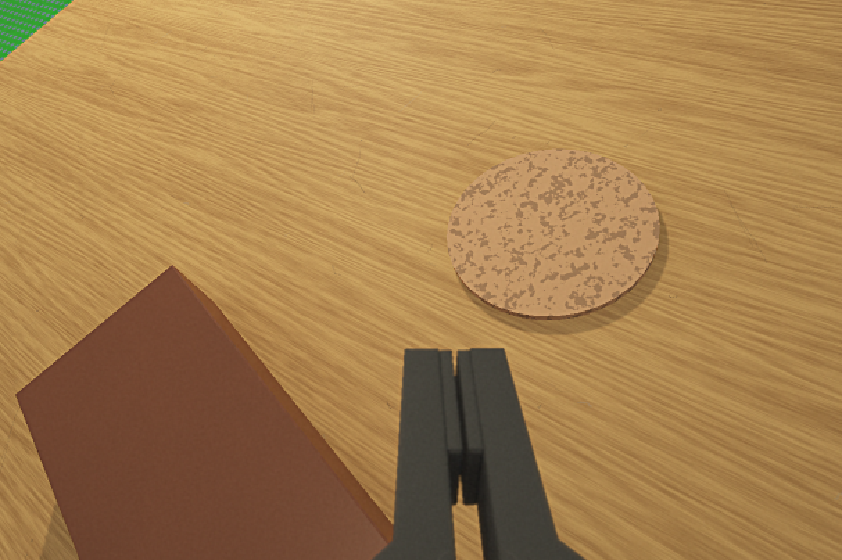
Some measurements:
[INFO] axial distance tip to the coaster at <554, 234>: 6 inches
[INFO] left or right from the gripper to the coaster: Right
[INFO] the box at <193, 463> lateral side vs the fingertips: Left
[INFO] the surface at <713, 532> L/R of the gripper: Right
